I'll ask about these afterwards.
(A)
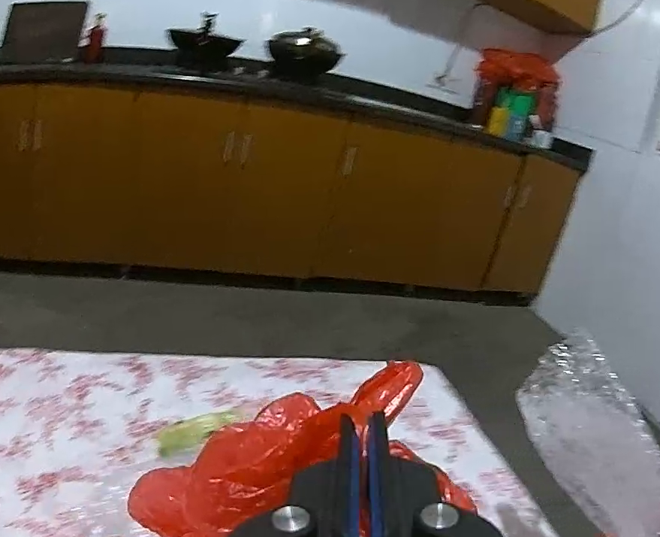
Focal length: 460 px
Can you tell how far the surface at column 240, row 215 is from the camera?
~1.66 metres.
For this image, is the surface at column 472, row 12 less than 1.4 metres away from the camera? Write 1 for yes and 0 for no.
0
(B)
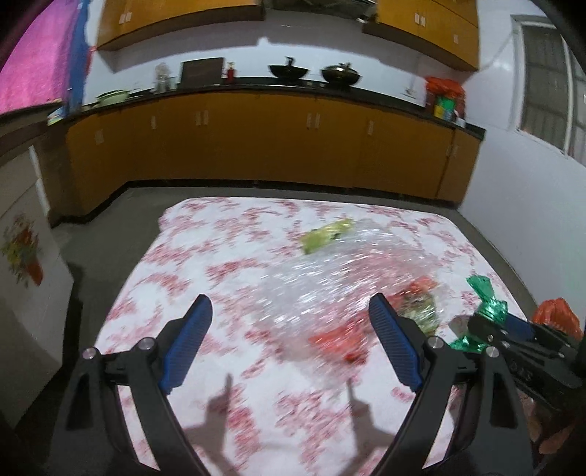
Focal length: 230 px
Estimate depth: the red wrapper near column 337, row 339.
~0.17 metres.
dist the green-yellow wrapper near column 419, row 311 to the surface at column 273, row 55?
~2.11 metres.
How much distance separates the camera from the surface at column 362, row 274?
~0.21 metres.
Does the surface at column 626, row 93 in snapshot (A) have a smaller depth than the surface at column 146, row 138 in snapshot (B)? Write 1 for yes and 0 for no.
0
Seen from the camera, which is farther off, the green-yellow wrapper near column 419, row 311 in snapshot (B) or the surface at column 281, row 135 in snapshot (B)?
The surface at column 281, row 135 in snapshot (B).
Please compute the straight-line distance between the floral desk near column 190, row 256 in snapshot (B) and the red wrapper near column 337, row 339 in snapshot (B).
~0.19 metres.
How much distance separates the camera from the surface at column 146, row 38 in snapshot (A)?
~1.76 metres.
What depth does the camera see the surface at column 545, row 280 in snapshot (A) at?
~2.14 metres.
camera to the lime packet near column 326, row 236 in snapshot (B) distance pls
~0.28 metres.
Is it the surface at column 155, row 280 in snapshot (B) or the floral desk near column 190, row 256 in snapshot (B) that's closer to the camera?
The surface at column 155, row 280 in snapshot (B).
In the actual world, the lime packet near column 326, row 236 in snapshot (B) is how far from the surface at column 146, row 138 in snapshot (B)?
~1.74 metres.
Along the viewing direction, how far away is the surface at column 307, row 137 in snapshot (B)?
~1.42 metres.
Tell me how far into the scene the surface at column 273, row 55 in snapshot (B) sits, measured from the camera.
~1.46 metres.
